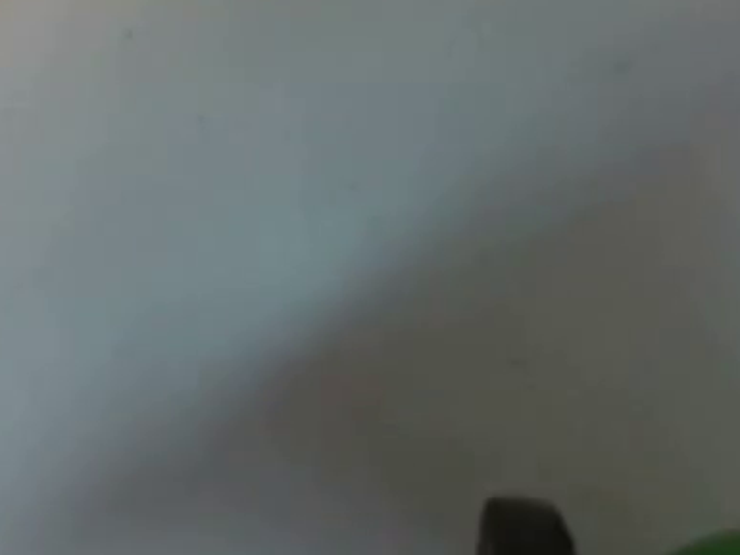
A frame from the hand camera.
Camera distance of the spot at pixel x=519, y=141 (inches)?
5.4 in
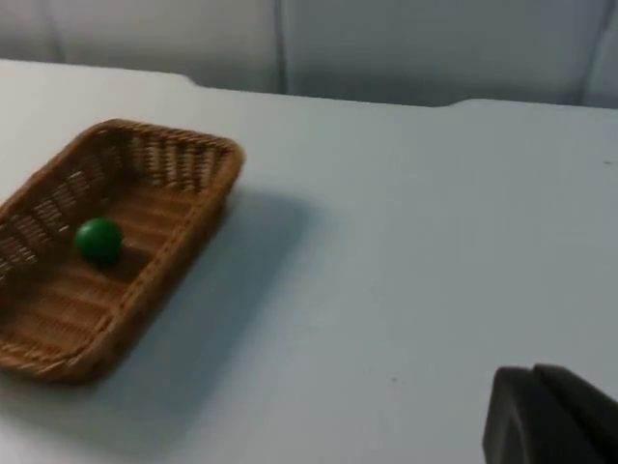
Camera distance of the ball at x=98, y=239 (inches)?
22.0 in
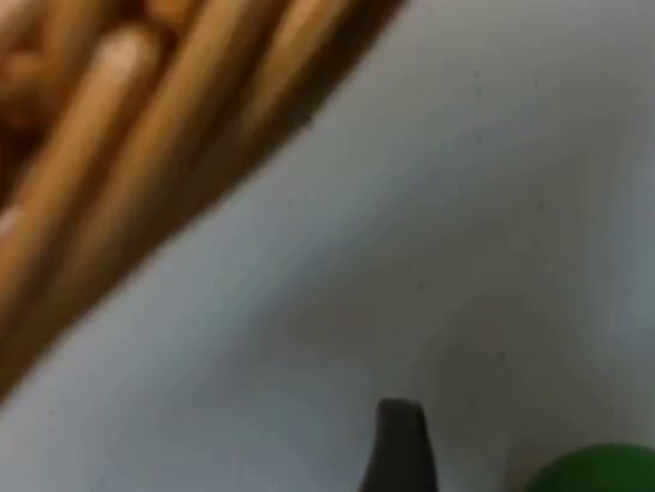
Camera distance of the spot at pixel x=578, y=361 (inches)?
6.5 in
